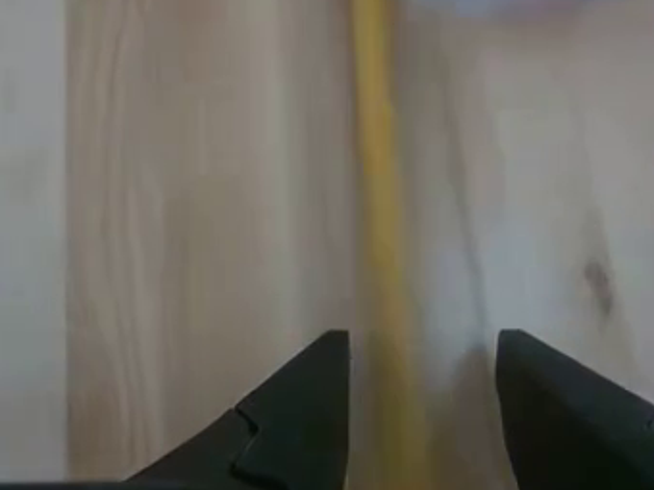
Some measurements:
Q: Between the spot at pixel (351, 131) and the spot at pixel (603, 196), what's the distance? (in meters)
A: approximately 0.053 meters
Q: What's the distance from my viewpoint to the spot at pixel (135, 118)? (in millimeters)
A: approximately 129 millimeters
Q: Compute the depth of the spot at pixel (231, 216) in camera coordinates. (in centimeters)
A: approximately 12.4 centimeters
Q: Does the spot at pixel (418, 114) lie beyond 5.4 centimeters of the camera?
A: yes
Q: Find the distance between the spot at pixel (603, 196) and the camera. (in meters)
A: approximately 0.125 meters
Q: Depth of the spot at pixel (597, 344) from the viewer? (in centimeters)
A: approximately 11.8 centimeters
